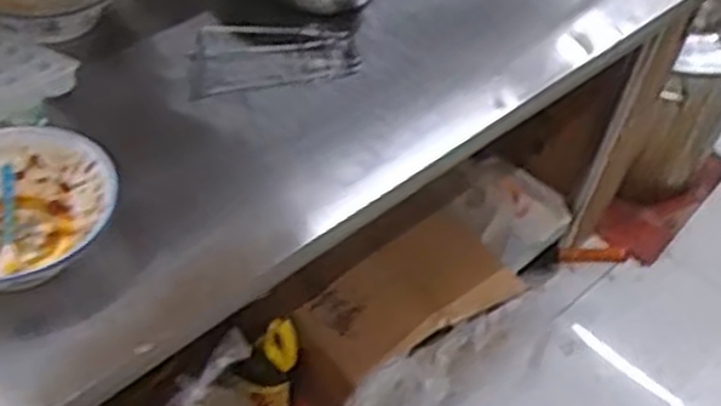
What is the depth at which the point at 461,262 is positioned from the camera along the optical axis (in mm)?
1429

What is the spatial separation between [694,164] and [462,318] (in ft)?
3.256

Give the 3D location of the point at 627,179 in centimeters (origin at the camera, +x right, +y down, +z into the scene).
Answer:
(61.1, -5.2, 202.6)

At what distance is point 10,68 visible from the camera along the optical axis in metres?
1.015

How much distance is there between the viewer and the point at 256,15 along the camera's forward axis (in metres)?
1.219

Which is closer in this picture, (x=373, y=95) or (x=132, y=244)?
(x=132, y=244)

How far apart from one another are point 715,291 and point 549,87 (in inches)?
39.40

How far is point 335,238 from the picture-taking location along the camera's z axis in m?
1.007

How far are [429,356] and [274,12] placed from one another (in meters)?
0.563

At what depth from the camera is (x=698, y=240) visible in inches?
81.65

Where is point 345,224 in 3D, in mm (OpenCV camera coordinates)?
(-17, 26, 1016)

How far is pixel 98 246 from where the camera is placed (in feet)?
2.942

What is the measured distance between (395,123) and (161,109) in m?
0.301

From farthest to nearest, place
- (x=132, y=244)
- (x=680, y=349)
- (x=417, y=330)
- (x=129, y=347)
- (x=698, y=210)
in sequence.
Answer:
(x=698, y=210), (x=680, y=349), (x=417, y=330), (x=132, y=244), (x=129, y=347)

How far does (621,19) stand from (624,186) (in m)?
0.819

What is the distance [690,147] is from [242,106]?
1.291 meters

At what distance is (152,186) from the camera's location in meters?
0.948

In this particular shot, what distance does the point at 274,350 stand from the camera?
4.340 feet

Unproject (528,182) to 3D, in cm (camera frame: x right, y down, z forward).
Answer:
(37.0, -4.5, 193.1)

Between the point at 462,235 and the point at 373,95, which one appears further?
the point at 462,235

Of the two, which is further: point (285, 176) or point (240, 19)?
point (240, 19)

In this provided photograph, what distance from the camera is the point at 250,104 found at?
111.0 cm

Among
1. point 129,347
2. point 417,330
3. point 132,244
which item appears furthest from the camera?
point 417,330
